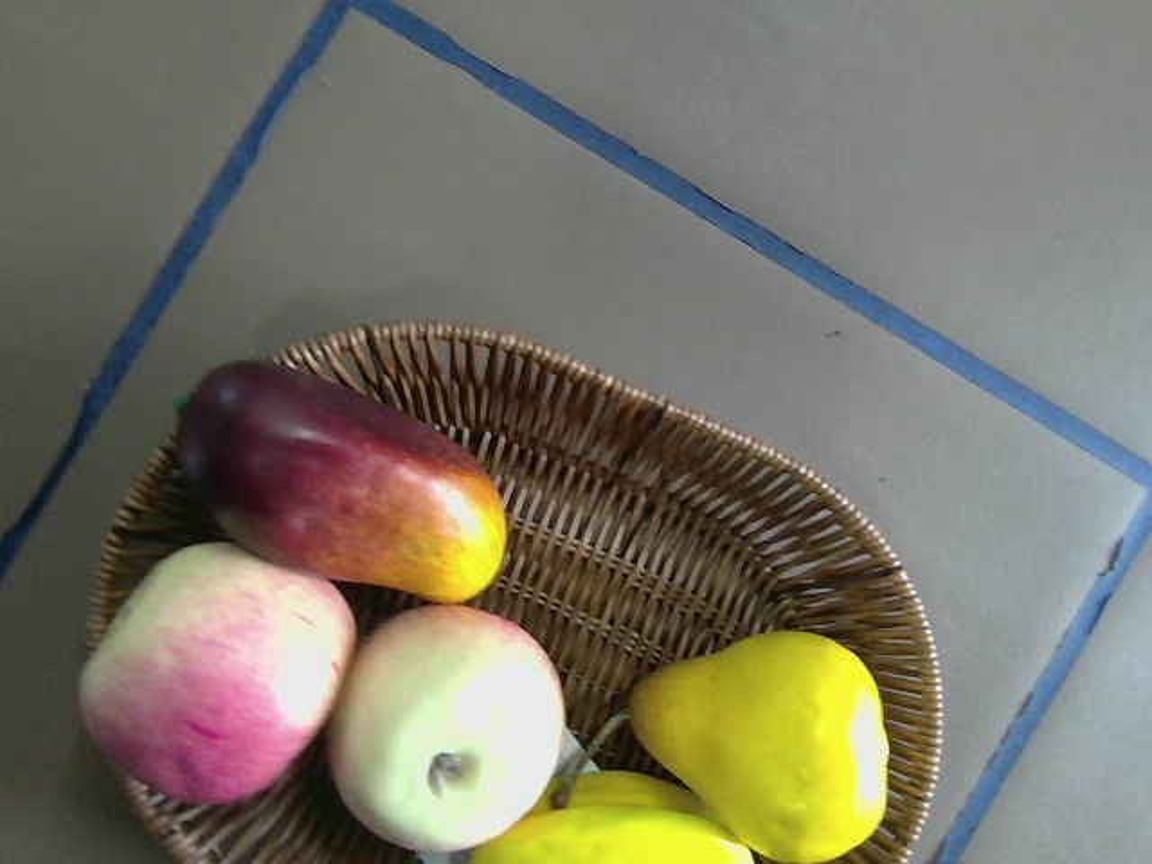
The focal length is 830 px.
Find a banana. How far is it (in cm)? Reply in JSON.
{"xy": [598, 832], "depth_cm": 28.2}
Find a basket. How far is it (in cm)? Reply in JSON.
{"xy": [670, 539], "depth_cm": 33.6}
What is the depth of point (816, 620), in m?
0.334
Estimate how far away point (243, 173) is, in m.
0.333
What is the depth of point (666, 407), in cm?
29.7
